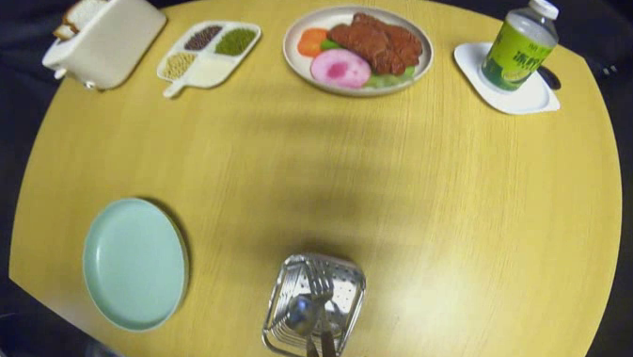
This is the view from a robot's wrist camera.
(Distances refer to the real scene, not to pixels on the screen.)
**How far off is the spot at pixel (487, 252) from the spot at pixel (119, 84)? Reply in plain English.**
The estimated distance from the spot at pixel (487, 252) to the spot at pixel (119, 84) is 66.8 centimetres.

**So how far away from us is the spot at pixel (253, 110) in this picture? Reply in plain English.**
The z-distance from the camera to the spot at pixel (253, 110) is 41.4 centimetres.

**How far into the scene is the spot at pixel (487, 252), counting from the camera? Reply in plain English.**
The spot at pixel (487, 252) has a depth from the camera of 31.0 centimetres.

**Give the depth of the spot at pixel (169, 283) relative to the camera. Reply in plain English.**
The range from the camera to the spot at pixel (169, 283) is 35.6 centimetres.

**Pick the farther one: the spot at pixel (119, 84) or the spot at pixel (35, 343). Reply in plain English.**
Of the spot at pixel (119, 84) and the spot at pixel (35, 343), the one farther from the camera is the spot at pixel (35, 343).

